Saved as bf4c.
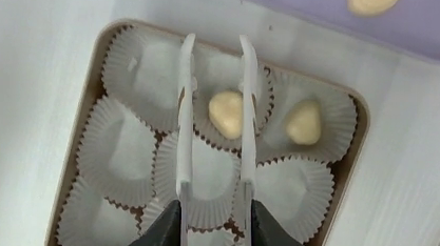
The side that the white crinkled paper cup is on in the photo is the left.
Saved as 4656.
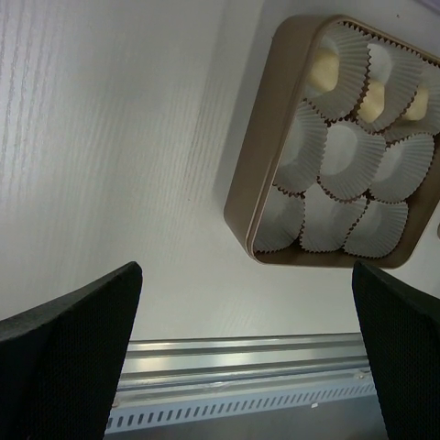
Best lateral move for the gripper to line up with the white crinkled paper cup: right.
